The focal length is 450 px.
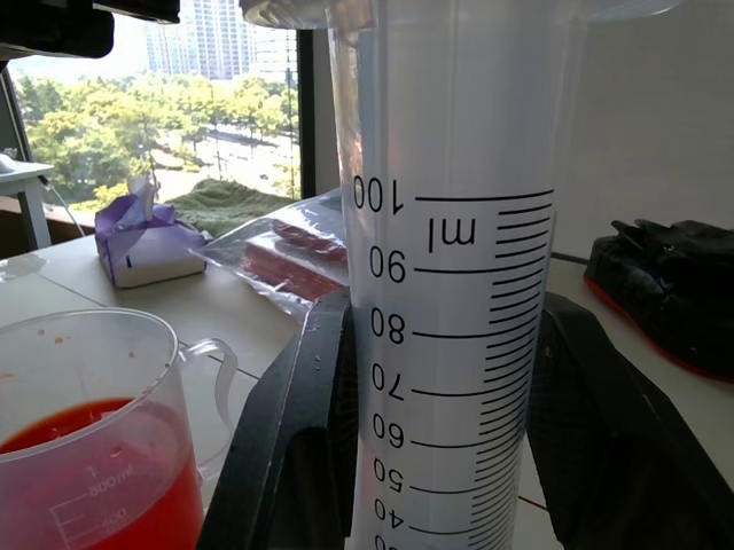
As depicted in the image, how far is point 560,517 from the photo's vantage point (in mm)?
69

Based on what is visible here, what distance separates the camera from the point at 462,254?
0.063 metres

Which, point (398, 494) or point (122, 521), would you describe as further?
point (122, 521)

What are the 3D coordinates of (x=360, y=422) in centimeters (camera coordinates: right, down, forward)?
(0.0, 2.6, 8.2)

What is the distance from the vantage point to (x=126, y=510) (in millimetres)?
168

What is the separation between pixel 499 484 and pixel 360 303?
0.042m

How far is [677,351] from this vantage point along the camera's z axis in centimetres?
35.7

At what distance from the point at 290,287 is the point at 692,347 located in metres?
0.332

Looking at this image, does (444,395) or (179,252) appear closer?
(444,395)

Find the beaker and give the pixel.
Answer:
(85,460)

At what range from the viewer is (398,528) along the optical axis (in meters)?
0.084

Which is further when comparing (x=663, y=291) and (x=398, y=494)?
(x=663, y=291)

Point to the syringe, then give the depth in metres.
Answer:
(458, 262), 0.064 metres

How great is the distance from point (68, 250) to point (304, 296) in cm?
36.5

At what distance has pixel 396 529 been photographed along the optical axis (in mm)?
84

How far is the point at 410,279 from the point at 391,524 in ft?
0.162

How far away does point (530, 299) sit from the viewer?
2.70 inches

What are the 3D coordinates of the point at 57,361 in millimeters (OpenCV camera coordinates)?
(-139, 39, 206)

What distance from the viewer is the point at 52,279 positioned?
1.655 ft
